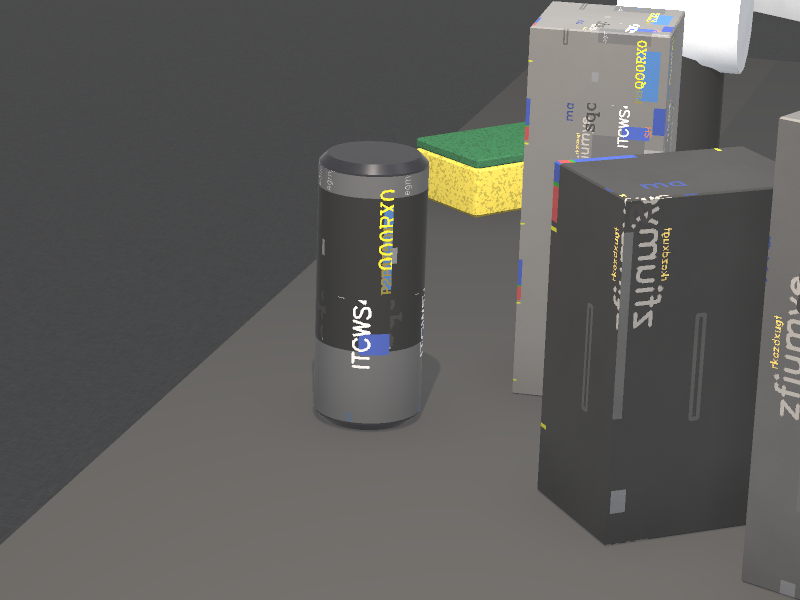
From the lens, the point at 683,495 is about 1.070 meters away.
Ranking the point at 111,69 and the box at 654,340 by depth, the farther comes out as the point at 111,69.
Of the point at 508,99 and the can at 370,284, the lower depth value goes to the can at 370,284.
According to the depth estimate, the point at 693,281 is 1.038 meters from the camera.
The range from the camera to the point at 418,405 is 1.199 meters.
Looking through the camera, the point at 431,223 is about 1.537 meters away.
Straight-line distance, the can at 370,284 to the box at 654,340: 0.174 meters.
